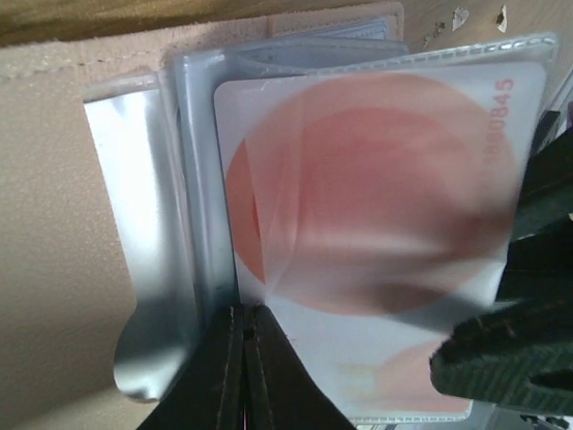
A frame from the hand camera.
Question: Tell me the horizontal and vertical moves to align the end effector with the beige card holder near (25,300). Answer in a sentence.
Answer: Move the gripper 3 centimetres left and 3 centimetres up.

